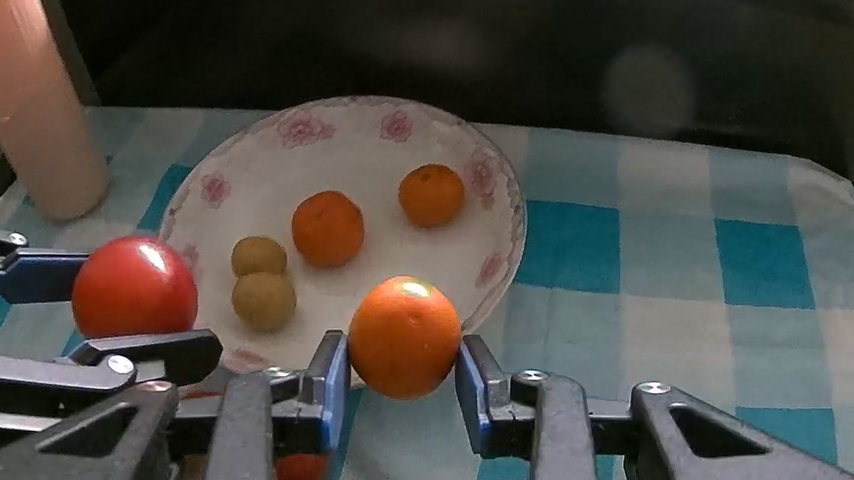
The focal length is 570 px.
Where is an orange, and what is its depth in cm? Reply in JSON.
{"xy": [404, 337], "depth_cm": 13.3}
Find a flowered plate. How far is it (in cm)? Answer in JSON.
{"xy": [494, 176], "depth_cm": 28.1}
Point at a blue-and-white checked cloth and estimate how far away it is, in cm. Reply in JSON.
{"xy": [660, 236], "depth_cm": 27.6}
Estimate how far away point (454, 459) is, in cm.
21.5
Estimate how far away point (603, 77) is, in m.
0.291
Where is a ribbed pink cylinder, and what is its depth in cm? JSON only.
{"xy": [16, 85], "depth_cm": 24.9}
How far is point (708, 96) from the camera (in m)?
0.279
